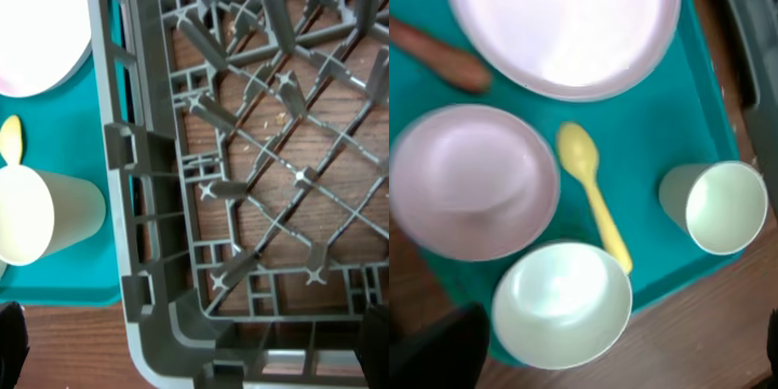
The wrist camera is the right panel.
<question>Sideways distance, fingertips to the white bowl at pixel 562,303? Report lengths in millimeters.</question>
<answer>Left: 63mm.</answer>
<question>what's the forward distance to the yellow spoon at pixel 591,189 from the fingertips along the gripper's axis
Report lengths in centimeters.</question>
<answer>23.0cm.</answer>
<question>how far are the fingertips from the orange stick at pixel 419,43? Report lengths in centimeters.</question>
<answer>26.5cm.</answer>
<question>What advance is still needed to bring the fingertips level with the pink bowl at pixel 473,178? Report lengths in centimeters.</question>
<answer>20.4cm.</answer>
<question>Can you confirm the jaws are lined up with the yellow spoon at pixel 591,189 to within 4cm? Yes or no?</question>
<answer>No.</answer>
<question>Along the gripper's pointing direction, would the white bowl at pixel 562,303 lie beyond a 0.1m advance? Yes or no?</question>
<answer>Yes.</answer>
